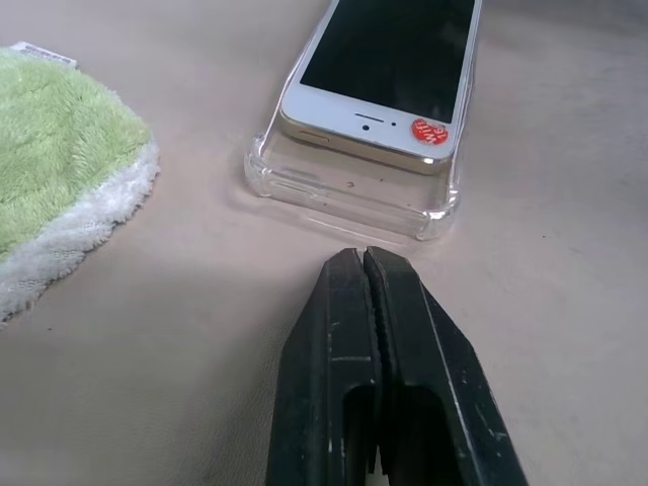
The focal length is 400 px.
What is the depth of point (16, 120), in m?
0.097
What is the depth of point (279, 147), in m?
0.118
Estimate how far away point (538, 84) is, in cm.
14.5
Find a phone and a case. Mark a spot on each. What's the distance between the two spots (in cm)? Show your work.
Phone: at (377, 91), depth ≈ 12.9 cm
Case: at (368, 194), depth ≈ 11.2 cm
Gap in the image plane ≈ 3.6 cm
Depth gap = 12.9 − 11.2 = 1.7 cm
Distance = √(gap in the image plane² + depth gap²) = √(3.6² + 1.7²) = 4.0 cm
